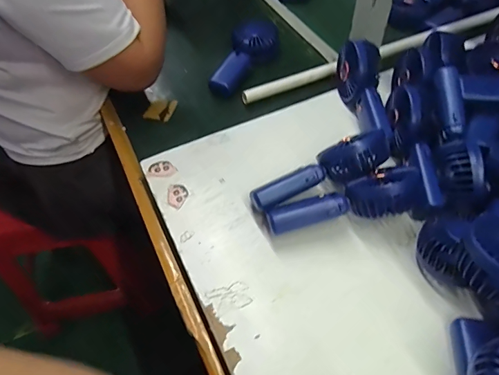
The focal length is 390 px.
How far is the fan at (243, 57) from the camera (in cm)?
69.1
